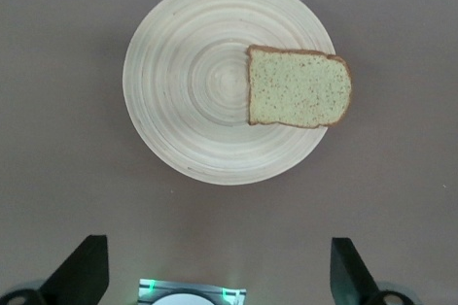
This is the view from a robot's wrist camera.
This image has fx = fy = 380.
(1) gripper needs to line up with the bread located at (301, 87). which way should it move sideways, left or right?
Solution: right
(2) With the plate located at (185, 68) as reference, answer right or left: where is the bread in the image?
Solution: right
